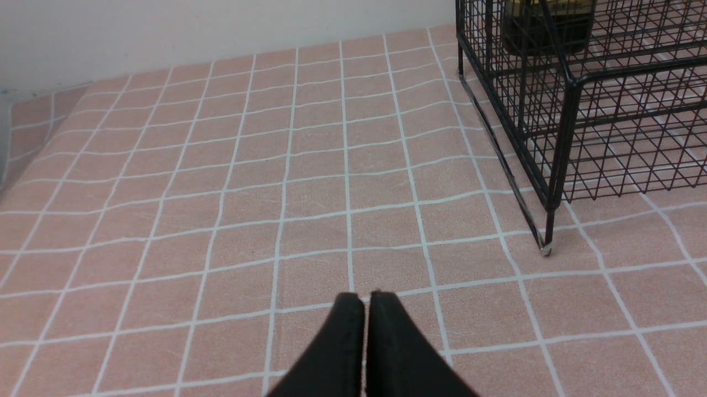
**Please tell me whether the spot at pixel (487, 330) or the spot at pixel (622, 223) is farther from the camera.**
The spot at pixel (622, 223), it's more distant.

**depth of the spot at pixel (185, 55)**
It's 578 mm away.

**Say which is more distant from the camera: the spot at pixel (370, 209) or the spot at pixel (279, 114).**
That's the spot at pixel (279, 114).

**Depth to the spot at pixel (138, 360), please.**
Looks like 272 mm.

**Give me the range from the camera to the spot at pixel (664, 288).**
Roughly 266 mm.

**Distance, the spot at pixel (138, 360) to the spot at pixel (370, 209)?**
Roughly 168 mm.

